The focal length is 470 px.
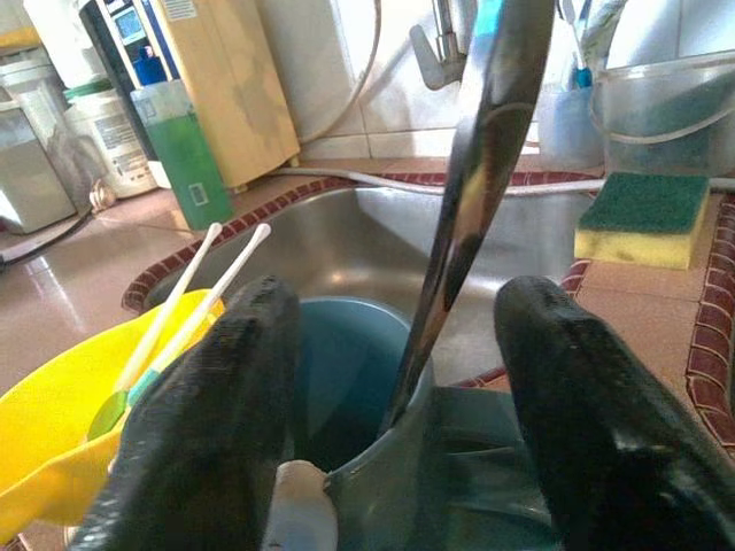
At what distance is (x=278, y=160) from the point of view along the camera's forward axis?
2.276 feet

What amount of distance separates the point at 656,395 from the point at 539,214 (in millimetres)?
439

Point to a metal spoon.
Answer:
(472, 194)

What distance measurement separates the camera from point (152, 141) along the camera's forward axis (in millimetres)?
543

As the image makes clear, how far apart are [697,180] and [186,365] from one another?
0.376 meters

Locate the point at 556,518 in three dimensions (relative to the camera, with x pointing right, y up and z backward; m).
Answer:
(0.029, -0.038, -0.071)

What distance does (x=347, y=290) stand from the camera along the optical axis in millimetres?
659

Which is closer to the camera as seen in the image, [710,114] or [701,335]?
[701,335]

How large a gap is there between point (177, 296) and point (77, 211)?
2.275 ft

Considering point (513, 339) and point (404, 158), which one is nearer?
point (513, 339)

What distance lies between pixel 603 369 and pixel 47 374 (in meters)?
0.261

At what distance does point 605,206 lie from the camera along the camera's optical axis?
329 millimetres

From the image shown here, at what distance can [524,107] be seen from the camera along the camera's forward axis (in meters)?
0.064

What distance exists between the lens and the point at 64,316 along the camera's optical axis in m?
0.445

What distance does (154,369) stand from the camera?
0.738 feet

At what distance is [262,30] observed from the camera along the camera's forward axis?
654 millimetres

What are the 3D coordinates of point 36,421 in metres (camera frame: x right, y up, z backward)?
(-0.157, -0.071, -0.218)

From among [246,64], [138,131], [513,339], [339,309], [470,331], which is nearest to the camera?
[513,339]
